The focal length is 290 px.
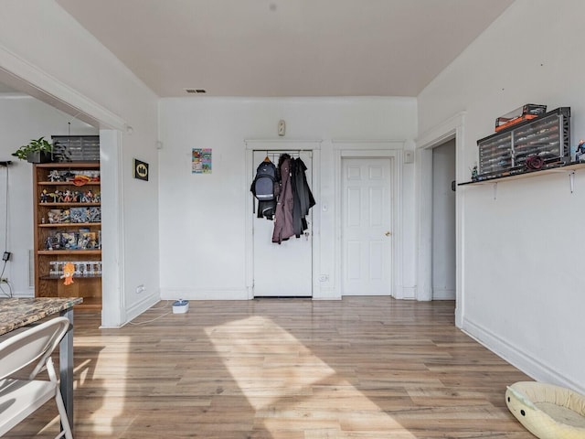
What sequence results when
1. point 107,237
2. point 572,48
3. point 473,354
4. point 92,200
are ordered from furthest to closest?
point 92,200 → point 107,237 → point 473,354 → point 572,48

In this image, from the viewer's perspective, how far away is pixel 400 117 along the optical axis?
3.92 meters

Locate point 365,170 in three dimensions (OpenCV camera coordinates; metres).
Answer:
(1.01, -0.68, 4.06)

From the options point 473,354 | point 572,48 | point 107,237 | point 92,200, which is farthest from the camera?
point 92,200

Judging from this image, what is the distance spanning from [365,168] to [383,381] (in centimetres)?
276

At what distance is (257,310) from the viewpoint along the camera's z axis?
3.51m

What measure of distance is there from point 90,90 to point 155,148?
4.11 feet

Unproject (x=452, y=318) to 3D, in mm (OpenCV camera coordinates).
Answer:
(1743, 1084, 3203)

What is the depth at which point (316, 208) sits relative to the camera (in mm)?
3920

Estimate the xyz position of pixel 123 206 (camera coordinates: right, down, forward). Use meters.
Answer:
(-1.76, -0.14, 3.06)

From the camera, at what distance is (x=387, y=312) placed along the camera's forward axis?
3.42m

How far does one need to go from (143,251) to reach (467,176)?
3.59m

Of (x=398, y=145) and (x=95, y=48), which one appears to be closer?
(x=95, y=48)

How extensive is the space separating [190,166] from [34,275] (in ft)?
7.54

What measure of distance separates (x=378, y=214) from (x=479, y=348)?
6.51 ft

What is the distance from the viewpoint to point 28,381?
4.26 feet

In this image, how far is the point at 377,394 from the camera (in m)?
1.87

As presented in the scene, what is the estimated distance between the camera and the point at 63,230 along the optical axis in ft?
12.0

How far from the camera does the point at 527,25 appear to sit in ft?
6.81

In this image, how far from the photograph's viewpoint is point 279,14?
225 cm

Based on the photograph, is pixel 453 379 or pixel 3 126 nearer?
pixel 453 379

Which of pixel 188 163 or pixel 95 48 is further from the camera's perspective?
pixel 188 163

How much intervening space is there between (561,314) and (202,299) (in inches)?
141
